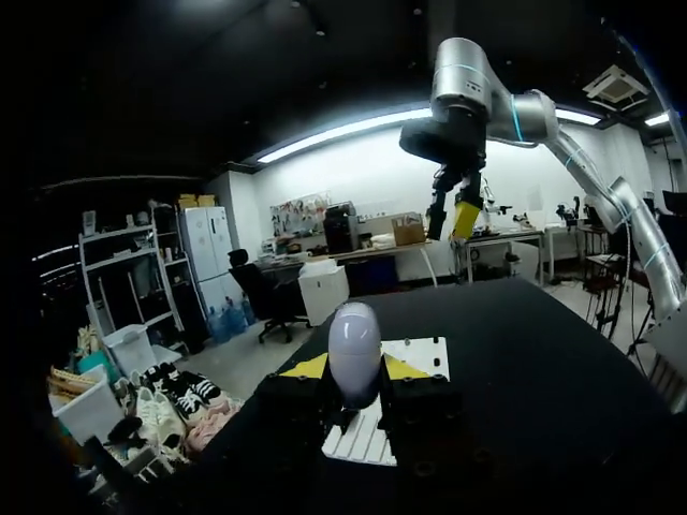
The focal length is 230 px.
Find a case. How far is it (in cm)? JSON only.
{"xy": [354, 346], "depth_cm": 8.6}
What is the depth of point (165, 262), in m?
2.170
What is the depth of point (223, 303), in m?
2.894
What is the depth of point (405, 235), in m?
2.529
